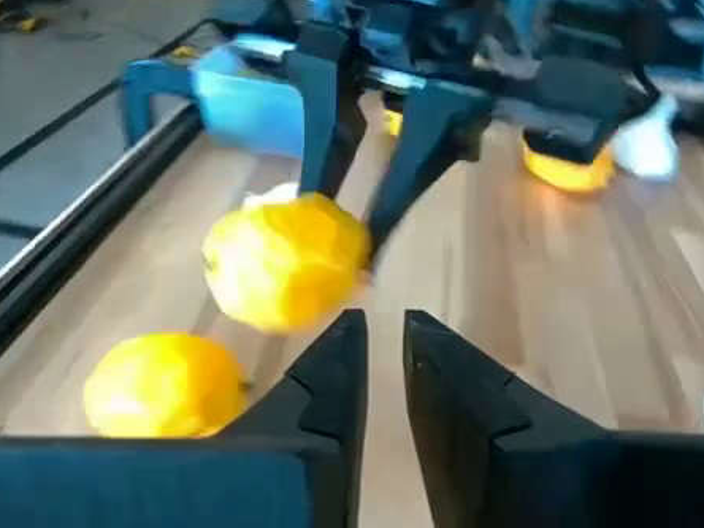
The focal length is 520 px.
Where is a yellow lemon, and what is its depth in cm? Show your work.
Location: (165, 384)
Opposite edges: (86, 385), (241, 385)
Apparent span = 241 - 86 = 155 px
Physical span ~ 6.6 cm
Depth = focal length * physical span / apparent span = 520 * 6.6 / 155 = 22.1 cm
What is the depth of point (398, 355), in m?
0.29
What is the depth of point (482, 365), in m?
0.08
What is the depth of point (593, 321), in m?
0.32
